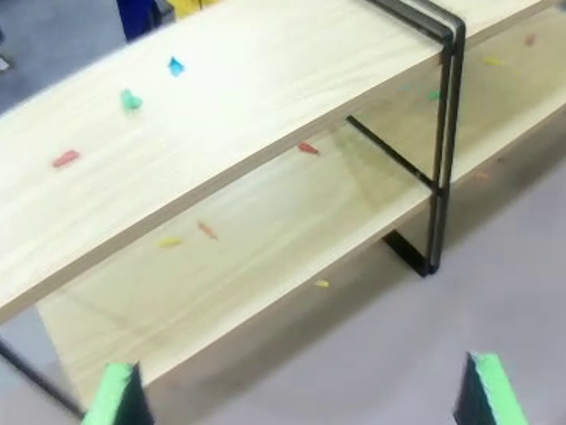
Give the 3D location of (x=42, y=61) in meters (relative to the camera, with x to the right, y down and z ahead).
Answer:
(-1.193, -0.752, 2.553)

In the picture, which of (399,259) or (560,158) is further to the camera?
(560,158)

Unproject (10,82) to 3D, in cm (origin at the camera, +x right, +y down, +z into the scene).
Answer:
(-133.7, -63.7, 248.8)

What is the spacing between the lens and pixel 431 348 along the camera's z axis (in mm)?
626

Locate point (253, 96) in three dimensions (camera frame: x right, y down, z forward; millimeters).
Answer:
(-22, -87, 415)

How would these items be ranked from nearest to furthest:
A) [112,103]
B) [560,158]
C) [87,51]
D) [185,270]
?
[112,103], [185,270], [560,158], [87,51]

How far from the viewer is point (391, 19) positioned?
45.5 cm

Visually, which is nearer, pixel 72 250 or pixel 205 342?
pixel 72 250

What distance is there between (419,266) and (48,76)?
2281 millimetres

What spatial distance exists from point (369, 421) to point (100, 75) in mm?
447

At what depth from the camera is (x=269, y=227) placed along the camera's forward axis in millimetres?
566

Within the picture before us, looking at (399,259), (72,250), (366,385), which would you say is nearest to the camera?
(72,250)

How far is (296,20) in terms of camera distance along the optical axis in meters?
0.47

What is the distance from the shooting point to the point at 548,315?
62.6 cm

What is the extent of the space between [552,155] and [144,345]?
637 mm

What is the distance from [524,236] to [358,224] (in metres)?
0.29

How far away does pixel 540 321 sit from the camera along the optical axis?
2.046ft

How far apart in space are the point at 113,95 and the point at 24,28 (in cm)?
287.6

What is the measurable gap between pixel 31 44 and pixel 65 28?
201mm

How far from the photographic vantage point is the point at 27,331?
1.28 metres

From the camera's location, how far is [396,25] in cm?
44.8

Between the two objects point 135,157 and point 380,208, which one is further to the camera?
point 380,208

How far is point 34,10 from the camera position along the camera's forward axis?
294.3 centimetres
